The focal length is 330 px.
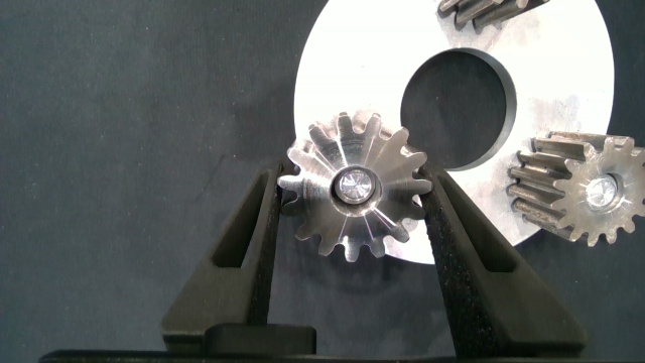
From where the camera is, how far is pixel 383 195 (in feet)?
0.345

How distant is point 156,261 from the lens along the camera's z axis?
0.147 metres

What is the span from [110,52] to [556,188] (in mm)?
179

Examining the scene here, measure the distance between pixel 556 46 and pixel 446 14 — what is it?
0.051 meters

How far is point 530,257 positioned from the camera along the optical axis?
16.4 cm

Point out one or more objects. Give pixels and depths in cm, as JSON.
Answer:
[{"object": "round silver plate", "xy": [564, 91], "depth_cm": 14.2}, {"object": "larger gear", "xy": [355, 206], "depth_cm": 10.8}]

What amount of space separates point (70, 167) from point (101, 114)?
2.7 cm

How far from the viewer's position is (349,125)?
10.3 cm

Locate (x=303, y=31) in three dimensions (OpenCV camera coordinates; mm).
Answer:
(-7, -61, 133)

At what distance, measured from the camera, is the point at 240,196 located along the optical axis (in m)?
0.144

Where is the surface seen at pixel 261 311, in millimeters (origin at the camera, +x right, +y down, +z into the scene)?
(-15, 32, 80)

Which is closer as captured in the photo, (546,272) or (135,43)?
(135,43)

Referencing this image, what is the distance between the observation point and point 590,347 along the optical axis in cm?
17.8

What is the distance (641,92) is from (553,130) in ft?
0.160

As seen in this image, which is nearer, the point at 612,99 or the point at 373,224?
the point at 373,224

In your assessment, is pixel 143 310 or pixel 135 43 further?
pixel 143 310

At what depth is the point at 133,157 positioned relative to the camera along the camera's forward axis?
0.450ft

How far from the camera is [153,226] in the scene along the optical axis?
0.144 metres
